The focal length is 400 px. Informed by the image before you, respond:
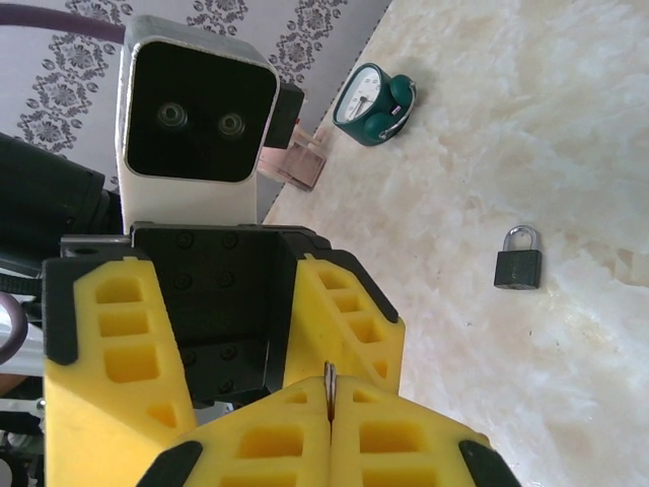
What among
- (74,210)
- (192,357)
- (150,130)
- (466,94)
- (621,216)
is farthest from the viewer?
(466,94)

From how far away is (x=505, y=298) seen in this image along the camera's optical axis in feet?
1.014

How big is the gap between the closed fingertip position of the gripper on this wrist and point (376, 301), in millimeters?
45

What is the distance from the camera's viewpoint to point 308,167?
58.9cm

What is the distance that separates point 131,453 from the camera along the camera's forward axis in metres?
0.074

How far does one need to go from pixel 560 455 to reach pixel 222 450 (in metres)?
0.265

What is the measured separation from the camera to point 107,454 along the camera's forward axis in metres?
0.076

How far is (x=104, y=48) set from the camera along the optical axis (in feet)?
1.826

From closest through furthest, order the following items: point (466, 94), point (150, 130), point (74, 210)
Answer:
point (150, 130), point (74, 210), point (466, 94)

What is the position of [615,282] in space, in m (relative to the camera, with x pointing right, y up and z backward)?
(0.188, -0.023, -0.256)

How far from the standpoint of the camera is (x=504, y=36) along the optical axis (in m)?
0.404

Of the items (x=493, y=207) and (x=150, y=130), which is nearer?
(x=150, y=130)

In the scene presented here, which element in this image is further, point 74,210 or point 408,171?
point 408,171

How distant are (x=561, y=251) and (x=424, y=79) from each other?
28.9cm

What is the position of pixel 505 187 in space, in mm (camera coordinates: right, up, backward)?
(156, 52, -343)

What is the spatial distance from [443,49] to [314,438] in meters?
0.511

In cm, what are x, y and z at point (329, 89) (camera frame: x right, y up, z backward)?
(0.8, 28.3, -71.2)

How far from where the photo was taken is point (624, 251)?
0.258m

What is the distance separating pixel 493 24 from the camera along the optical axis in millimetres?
423

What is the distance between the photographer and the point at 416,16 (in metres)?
0.547

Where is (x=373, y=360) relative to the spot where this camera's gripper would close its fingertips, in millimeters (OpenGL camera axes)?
(13, 5, -15)

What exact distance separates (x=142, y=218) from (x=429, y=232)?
0.992 feet

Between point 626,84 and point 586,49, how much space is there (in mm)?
56

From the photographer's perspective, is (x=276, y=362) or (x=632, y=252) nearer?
(x=276, y=362)

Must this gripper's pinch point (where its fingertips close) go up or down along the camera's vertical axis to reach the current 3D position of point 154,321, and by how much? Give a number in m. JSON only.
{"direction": "up", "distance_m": 0.018}

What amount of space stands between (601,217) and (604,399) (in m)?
0.120

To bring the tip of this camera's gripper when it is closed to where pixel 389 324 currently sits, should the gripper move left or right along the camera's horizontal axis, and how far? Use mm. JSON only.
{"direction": "right", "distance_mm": 19}
